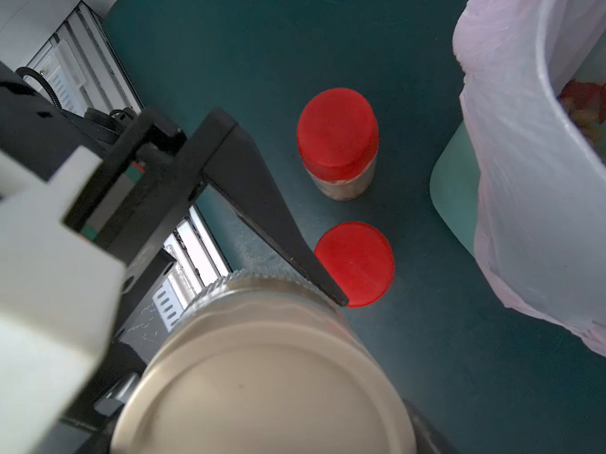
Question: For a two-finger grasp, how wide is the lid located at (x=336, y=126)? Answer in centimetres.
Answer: 6.7 centimetres

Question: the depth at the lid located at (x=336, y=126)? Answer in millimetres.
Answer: 258 millimetres

